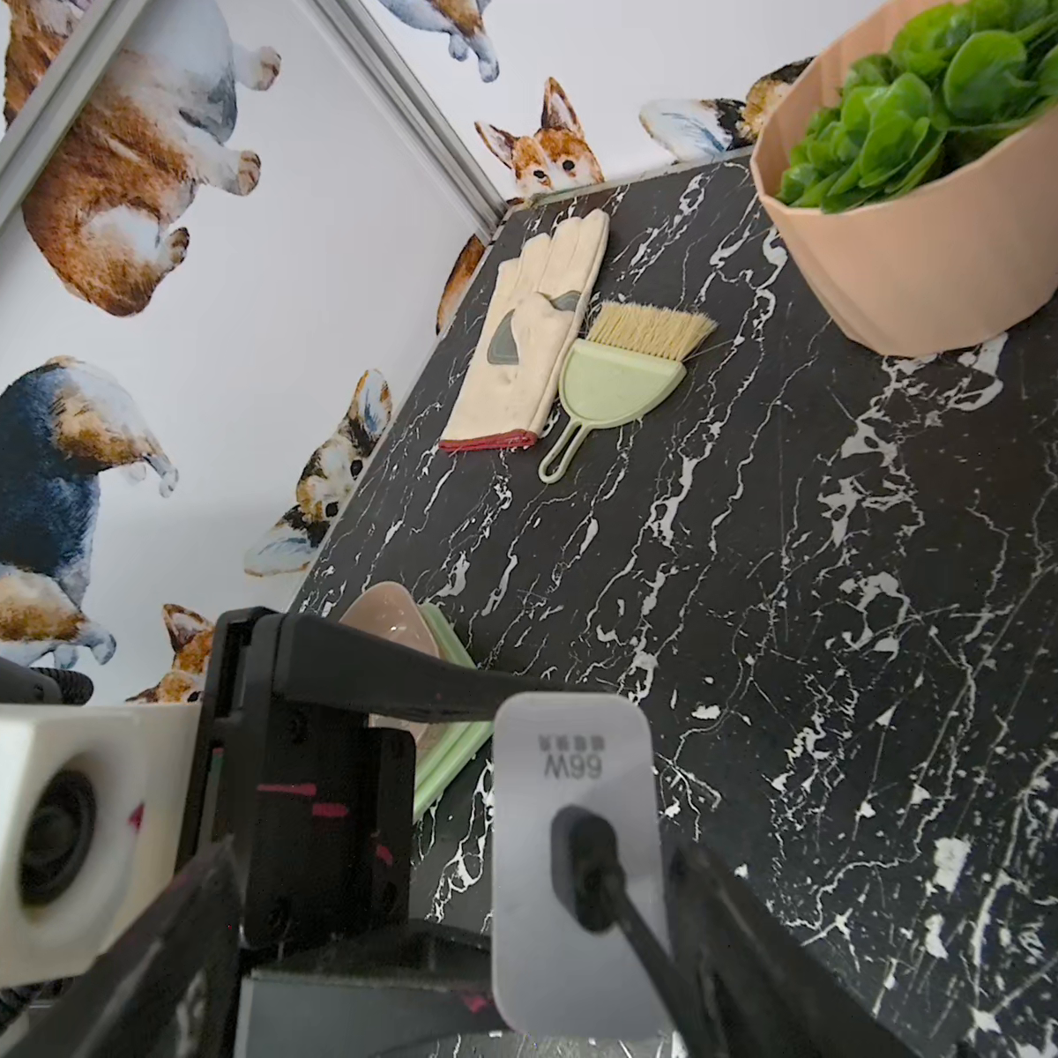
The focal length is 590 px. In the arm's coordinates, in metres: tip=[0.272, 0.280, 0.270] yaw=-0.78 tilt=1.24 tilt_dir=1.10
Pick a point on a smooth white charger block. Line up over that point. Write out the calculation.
Smooth white charger block: pixel (538, 880)
Where the gripper would land: (482, 880)
Error right in the image: about 0.009 m
Error up in the image: about -0.001 m
Image right, in the arm's axes = (cos(yaw), sin(yaw)) = (cos(-0.78), sin(-0.78)) = (0.711, -0.703)
Image up, in the arm's axes = (-sin(yaw), cos(yaw)) = (0.703, 0.711)
Move = error right * image right + error up * image up = 0.009 * (0.711, -0.703) + (-0.001) * (0.703, 0.711) = (0.006, -0.007) m
Goal = tip + move = (0.272, 0.280) + (0.006, -0.007) = (0.278, 0.273) m
Distance to move = sqrt(0.006^2 + (-0.007)^2) = 0.009 m
Lined up to begin with (within 0.02 m)? 0.009 < 0.02, so yes
